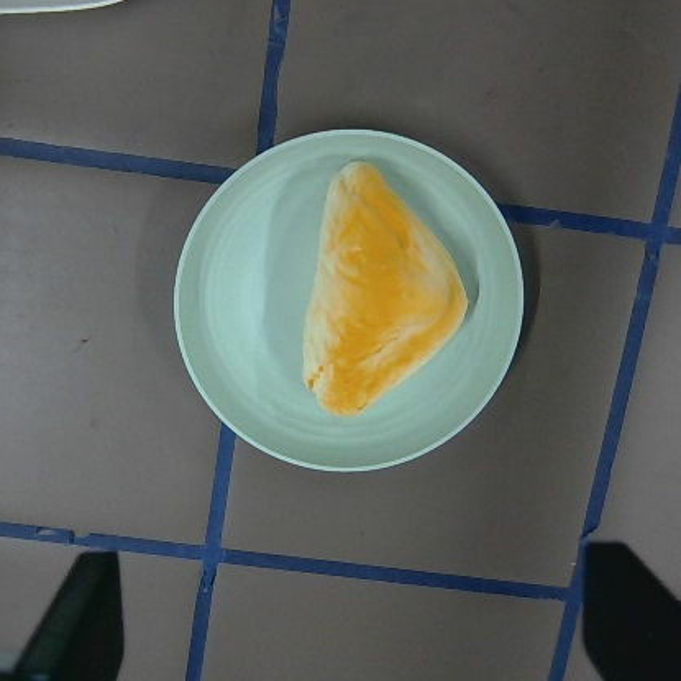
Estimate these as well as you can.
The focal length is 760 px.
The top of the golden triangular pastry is 5 cm above the table.
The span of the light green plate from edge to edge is 20 cm.
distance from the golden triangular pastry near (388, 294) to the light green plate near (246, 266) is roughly 9 cm
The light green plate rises 2 cm from the table.
